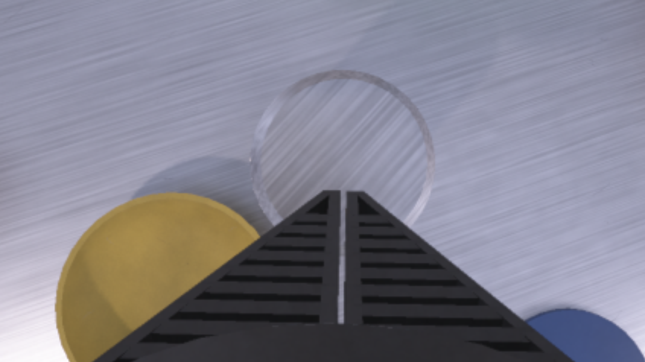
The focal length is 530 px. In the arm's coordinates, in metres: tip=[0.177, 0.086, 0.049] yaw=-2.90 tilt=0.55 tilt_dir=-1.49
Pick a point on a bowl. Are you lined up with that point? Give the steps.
Bowl: pixel (140, 266)
Spot straight below the gripper: (322, 206)
Gap right in the picture ≈ -0.090 m
Gap up in the picture ≈ -0.042 m
Picture right, in the arm's axes = (cos(yaw), sin(yaw)) = (cos(-2.90), sin(-2.90)) = (-0.971, -0.239)
Picture up, in the arm's axes = (-sin(yaw), cos(yaw)) = (0.239, -0.971)
Move = gap right * picture right + gap up * picture up = -0.090 * (-0.971, -0.239) + (-0.042) * (0.239, -0.971) = (0.077, 0.062) m
Target = tip + move = (0.177, 0.086) + (0.077, 0.062) = (0.254, 0.148) m
Distance to move = sqrt(0.077^2 + 0.062^2) = 0.099 m
Lined up (within 0.02 m)? 0.099 >= 0.02, so no
